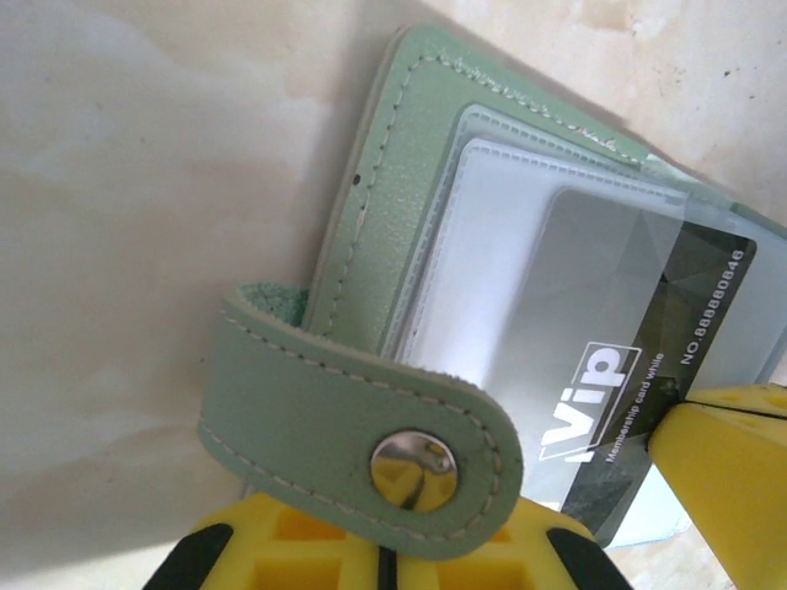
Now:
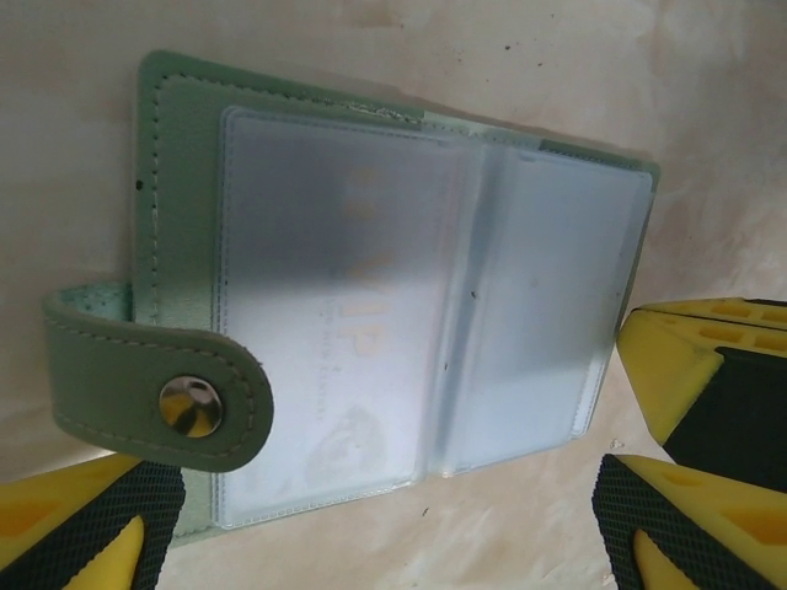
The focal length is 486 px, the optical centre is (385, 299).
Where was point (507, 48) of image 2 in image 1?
[726, 74]
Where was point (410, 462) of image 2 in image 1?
hidden
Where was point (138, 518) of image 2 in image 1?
on the gripper
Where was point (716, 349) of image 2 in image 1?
out of view
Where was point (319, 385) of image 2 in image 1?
hidden
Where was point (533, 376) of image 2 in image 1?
hidden
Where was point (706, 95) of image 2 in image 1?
out of view
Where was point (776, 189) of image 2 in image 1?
out of view
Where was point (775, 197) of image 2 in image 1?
out of view
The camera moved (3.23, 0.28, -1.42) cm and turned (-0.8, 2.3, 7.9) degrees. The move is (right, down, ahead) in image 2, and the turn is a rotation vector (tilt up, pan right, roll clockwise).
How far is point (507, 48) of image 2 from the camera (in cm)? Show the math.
In image 1: (726, 74)
Lens distortion: small
With the camera's turn undone = (726, 74) rotated by (0.8, -2.3, -7.9) degrees = (666, 29)
Parallax in x = 666 − 507 = 159 px
Pixels from centre = 666 − 385 = 281 px
Depth = (focal length × move right − pixels from centre × move ahead) ÷ parallax = (486 × 3.23 − 281 × (-1.42)) ÷ 159 = (1569.78 − (-399.02)) ÷ 159 = 1968.8 ÷ 159 = 12.4 cm
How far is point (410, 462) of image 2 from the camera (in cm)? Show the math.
In image 1: hidden, so can't triangulate
Depth ≈ 14.1 cm
